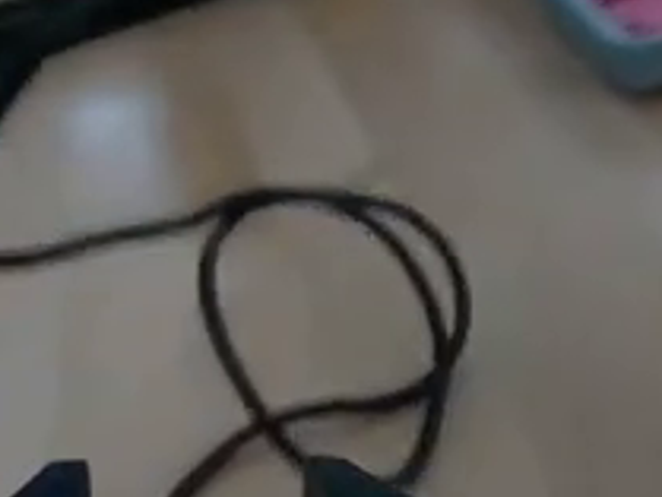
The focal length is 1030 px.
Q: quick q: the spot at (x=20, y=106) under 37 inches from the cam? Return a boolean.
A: True
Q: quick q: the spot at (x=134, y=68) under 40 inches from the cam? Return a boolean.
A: True
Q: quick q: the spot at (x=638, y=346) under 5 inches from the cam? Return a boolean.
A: False
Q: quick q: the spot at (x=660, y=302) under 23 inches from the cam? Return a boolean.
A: True
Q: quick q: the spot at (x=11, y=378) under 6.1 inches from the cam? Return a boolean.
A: False
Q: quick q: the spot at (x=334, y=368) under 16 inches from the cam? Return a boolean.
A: True
